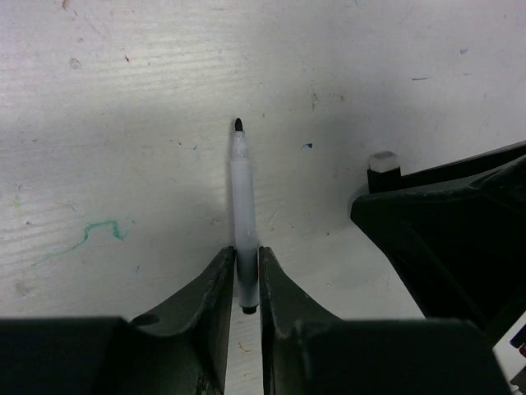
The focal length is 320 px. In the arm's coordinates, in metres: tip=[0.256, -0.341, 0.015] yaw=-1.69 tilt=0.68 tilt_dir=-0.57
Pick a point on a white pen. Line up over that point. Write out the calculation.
White pen: pixel (247, 243)
Spot straight below the gripper: (250, 253)
Gap right in the picture: about -0.001 m
Gap up in the picture: about 0.005 m
Picture right, in the arm's axes = (cos(yaw), sin(yaw)) = (cos(-1.69), sin(-1.69)) = (-0.119, -0.993)
Picture up, in the arm's axes = (-sin(yaw), cos(yaw)) = (0.993, -0.119)
Move = gap right * picture right + gap up * picture up = -0.001 * (-0.119, -0.993) + 0.005 * (0.993, -0.119) = (0.005, 0.000) m
Goal = tip + move = (0.256, -0.341) + (0.005, 0.000) = (0.261, -0.341) m
Distance to move = sqrt(0.005^2 + 0.000^2) = 0.005 m
Already lined up (within 0.02 m)? 0.005 < 0.02, so yes
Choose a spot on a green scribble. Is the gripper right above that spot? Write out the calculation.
Green scribble: pixel (117, 234)
Spot straight below the gripper: (250, 253)
Gap right in the picture: about -0.055 m
Gap up in the picture: about 0.015 m
Picture right, in the arm's axes = (cos(yaw), sin(yaw)) = (cos(-1.69), sin(-1.69)) = (-0.119, -0.993)
Picture up, in the arm's axes = (-sin(yaw), cos(yaw)) = (0.993, -0.119)
Move = gap right * picture right + gap up * picture up = -0.055 * (-0.119, -0.993) + 0.015 * (0.993, -0.119) = (0.021, 0.053) m
Goal = tip + move = (0.256, -0.341) + (0.021, 0.053) = (0.277, -0.288) m
Distance to move = sqrt(0.021^2 + 0.053^2) = 0.057 m
Lined up (within 0.02 m)? 0.057 >= 0.02, so no
